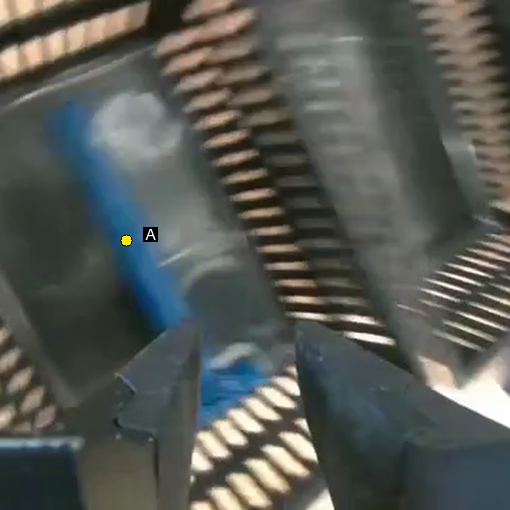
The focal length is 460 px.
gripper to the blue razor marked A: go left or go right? left
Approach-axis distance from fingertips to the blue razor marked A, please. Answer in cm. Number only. 5.5
